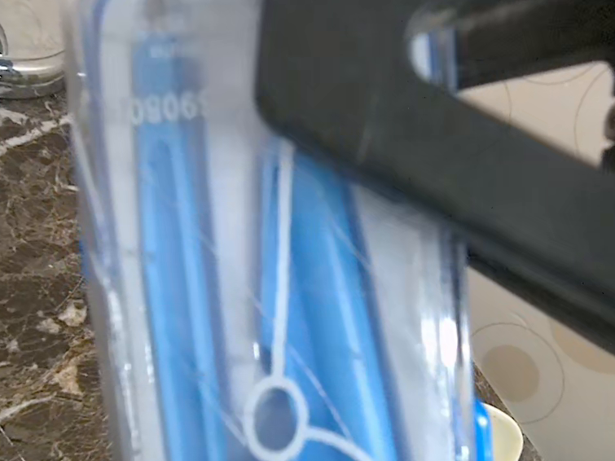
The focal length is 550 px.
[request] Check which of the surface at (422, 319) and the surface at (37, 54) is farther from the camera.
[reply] the surface at (37, 54)
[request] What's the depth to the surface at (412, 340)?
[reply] 2.6 in
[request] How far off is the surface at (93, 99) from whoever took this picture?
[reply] 2.6 in
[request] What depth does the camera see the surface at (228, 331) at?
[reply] 2.6 in
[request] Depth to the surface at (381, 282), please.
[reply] 2.6 in
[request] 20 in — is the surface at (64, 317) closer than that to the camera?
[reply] yep
